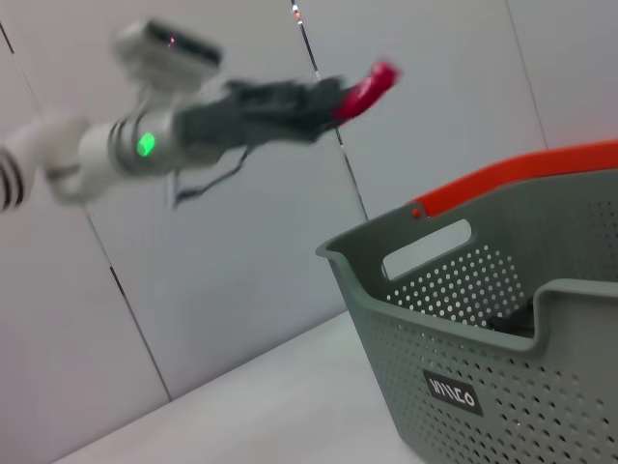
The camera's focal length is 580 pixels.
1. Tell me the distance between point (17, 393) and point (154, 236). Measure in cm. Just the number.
27.7
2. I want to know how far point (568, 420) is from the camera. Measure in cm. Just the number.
30.3
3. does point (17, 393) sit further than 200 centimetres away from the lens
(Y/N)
N
